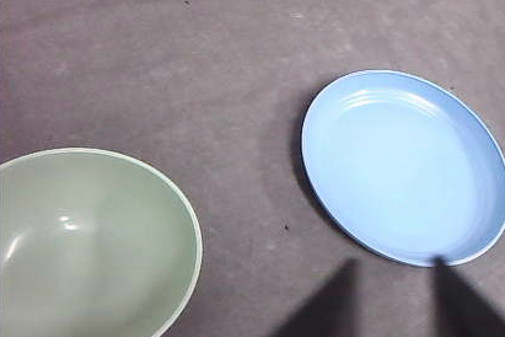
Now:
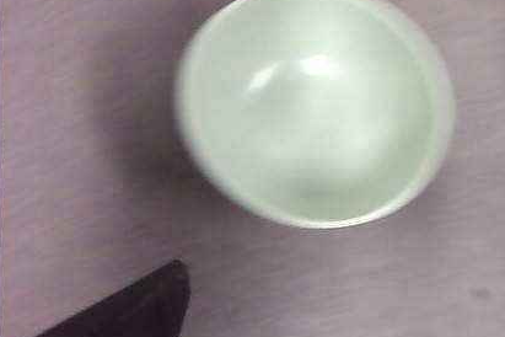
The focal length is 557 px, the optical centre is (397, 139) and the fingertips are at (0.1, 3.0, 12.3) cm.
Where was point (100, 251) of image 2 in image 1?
out of view
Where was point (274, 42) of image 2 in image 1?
[20, 214]
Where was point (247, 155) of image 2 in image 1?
[5, 328]
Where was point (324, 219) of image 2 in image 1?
out of view
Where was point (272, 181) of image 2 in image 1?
out of view
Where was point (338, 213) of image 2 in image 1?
out of view
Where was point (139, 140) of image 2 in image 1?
out of view
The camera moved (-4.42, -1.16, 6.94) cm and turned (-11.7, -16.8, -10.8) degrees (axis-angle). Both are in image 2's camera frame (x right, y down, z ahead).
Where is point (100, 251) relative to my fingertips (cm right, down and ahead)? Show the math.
Match in image 1: out of view, so can't triangulate
Estimated depth ≈ 30.0 cm
Right of the camera = (x - centre x) · depth / focal length = (100 - 397) · 30.0 / 557 = -16.0 cm
Down from the camera = (y - centre y) · depth / focal length = (251 - 139) · 30.0 / 557 = 6.0 cm
From the fingertips = (right, down, depth) - fingertips = (-16.0, 6.0, 30.0) - (0.1, 3.0, 12.3) = (-16.1, 3.0, 17.7) cm
Between the fingers? no
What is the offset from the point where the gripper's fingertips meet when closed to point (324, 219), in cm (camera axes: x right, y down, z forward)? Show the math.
Match in image 1: out of view, so can't triangulate
Estimated depth ≈ 28.2 cm
Right of the camera = (x - centre x) · depth / focal length = (324 - 397) · 28.2 / 557 = -3.7 cm
Down from the camera = (y - centre y) · depth / focal length = (219 - 139) · 28.2 / 557 = 4.1 cm
From the fingertips = (right, down, depth) - fingertips = (-3.7, 4.1, 28.2) - (0.1, 3.0, 12.3) = (-3.8, 1.1, 15.9) cm
Between the fingers? no
